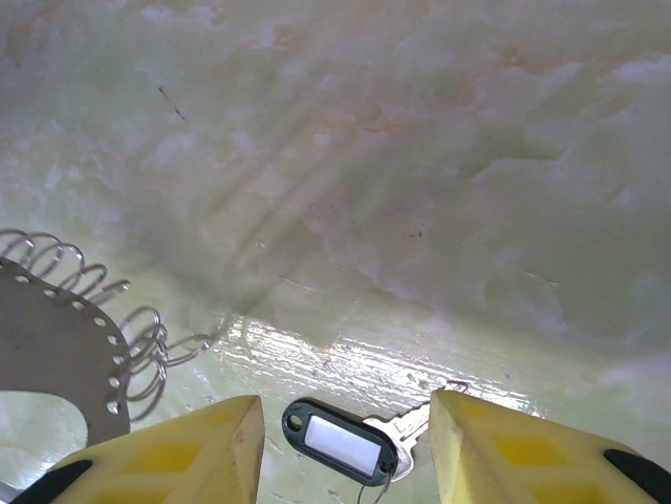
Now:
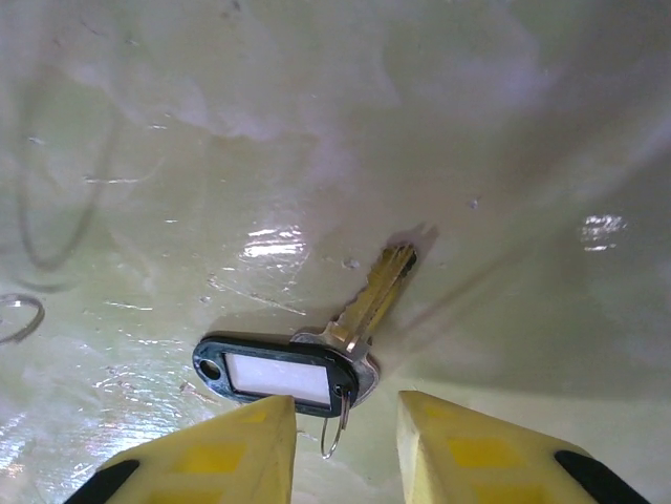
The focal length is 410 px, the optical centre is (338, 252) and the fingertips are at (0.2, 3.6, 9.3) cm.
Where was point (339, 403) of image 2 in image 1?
[382, 476]
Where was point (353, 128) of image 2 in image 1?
[455, 313]
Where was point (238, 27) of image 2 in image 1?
[416, 243]
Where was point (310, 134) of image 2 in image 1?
[431, 307]
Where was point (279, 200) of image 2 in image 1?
[396, 333]
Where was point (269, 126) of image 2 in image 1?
[410, 294]
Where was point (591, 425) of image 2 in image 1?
out of view
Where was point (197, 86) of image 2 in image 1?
[379, 258]
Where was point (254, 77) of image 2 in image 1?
[413, 268]
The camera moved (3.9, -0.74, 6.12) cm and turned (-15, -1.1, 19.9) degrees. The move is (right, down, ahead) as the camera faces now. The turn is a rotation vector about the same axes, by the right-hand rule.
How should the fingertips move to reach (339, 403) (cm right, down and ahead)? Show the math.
Same point in image 1: (382, 476)
Lens distortion: small
Corrected for the turn = (382, 476) rotated by (15, 1.1, -19.9) degrees = (435, 328)
Shift in x = 435 - 339 = 96 px
Pixels from centre = 435 - 338 = 97 px
Depth = (focal length * move right - pixels from centre * move ahead) / shift = (410 * 3.9 - 97 * 6.12) / 96 = (1599 - 593.64) / 96 = 1005.36 / 96 = 10.5 cm
Right of the camera = (x - centre x) * depth / focal length = (339 - 338) * 10.5 / 410 = 0.0 cm
Down from the camera = (y - centre y) * depth / focal length = (403 - 252) * 10.5 / 410 = 3.9 cm
From the fingertips = (right, down, depth) - fingertips = (0.0, 3.9, 10.5) - (0.2, 3.6, 9.3) = (-0.2, 0.3, 1.2) cm
Is that point where the fingertips would close? maybe
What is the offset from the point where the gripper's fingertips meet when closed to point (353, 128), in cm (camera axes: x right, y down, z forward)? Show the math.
Same point in image 1: (455, 313)
Lens distortion: small
Corrected for the turn = (455, 313) rotated by (15, 1.1, -19.9) degrees = (460, 162)
Shift in x = 460 - 353 = 107 px
Pixels from centre = 460 - 338 = 122 px
Depth = (focal length * move right - pixels from centre * move ahead) / shift = (410 * 3.9 - 122 * 6.12) / 107 = (1599 - 746.64) / 107 = 852.36 / 107 = 8.0 cm
Right of the camera = (x - centre x) * depth / focal length = (353 - 338) * 8.0 / 410 = 0.3 cm
Down from the camera = (y - centre y) * depth / focal length = (128 - 252) * 8.0 / 410 = -2.4 cm
From the fingertips = (right, down, depth) - fingertips = (0.3, -2.4, 8.0) - (0.2, 3.6, 9.3) = (0.1, -6.0, -1.3) cm
Is that point where the fingertips would close? no
